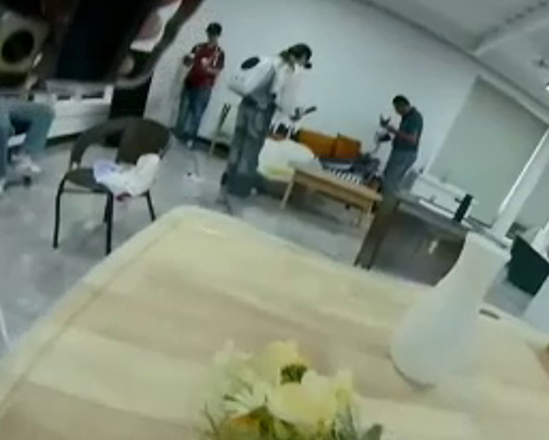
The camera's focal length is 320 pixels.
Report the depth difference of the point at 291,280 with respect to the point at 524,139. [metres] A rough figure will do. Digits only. -3.6
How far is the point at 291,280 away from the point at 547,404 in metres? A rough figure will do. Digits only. 0.5
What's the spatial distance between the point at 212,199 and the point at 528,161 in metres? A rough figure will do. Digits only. 4.5
